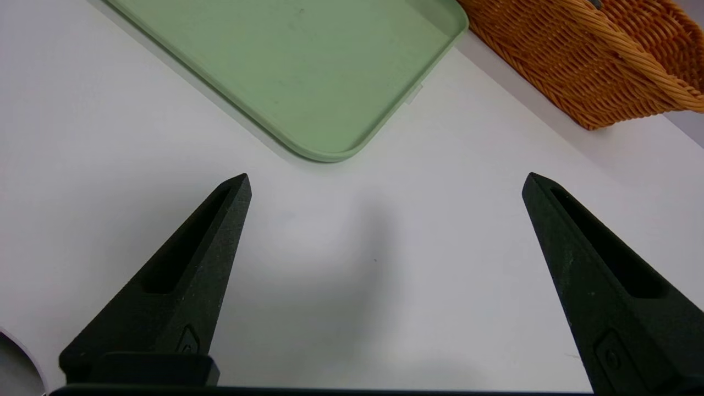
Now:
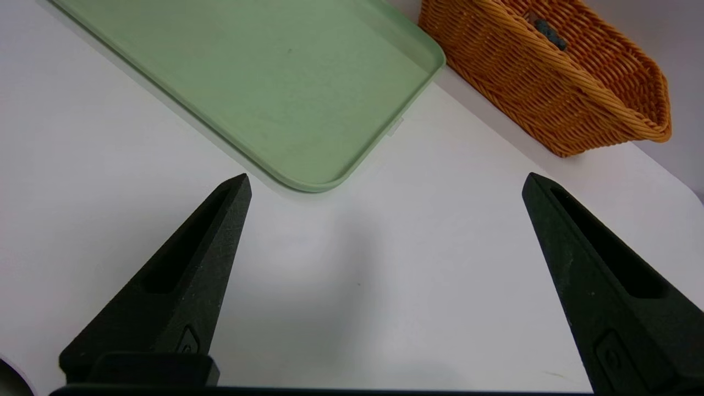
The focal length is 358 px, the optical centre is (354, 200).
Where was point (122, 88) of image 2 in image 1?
[122, 47]
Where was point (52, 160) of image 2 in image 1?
[49, 124]
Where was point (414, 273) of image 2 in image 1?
[433, 249]
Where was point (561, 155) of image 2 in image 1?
[588, 127]
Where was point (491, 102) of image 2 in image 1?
[516, 69]
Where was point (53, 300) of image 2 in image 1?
[54, 272]
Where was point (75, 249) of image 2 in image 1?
[76, 220]
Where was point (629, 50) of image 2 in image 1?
[670, 12]
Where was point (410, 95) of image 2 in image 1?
[430, 61]
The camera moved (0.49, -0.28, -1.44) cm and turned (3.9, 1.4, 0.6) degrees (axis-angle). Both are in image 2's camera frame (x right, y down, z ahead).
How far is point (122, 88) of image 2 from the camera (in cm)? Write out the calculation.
Same point in image 1: (122, 47)
Lens distortion: small
Without the rotation = (122, 47) rotated by (-3.9, -1.4, -0.6) degrees = (114, 75)
Shift in y = 75 - 88 = -13 px
Pixels from centre = 75 - 200 = -125 px
Depth = (focal length * move down - pixels from centre * move ahead) / shift = (358 * (-0.28) - (-125) * (-1.44)) / (-13) = (-100.24 - 180) / (-13) = -280.24 / (-13) = 21.6 cm
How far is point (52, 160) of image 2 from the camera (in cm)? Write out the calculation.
Same point in image 1: (49, 124)
Lens distortion: small
Without the rotation = (49, 124) rotated by (-3.9, -1.4, -0.6) degrees = (37, 151)
Shift in x = 37 - 52 = -15 px
Pixels from centre = 37 - 354 = -317 px
Depth = (focal length * move right - pixels from centre * move ahead) / shift = (358 * 0.49 - (-317) * (-1.44)) / (-15) = (175.42 - 456.48) / (-15) = -281.06 / (-15) = 18.7 cm
